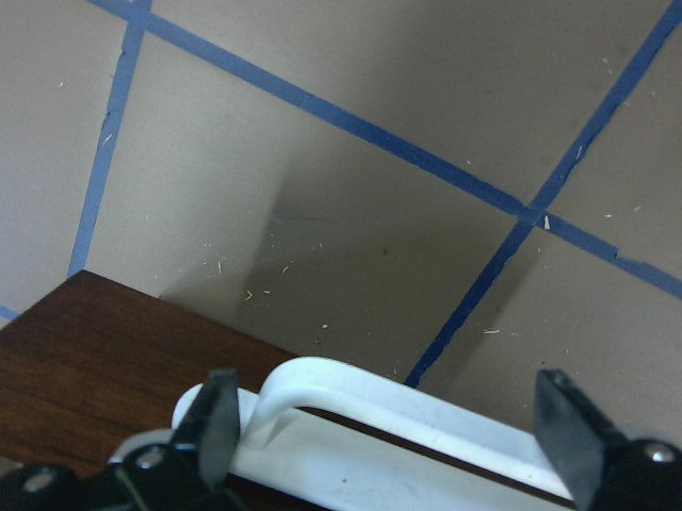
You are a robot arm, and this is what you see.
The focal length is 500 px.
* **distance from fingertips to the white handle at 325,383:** 2.2 centimeters
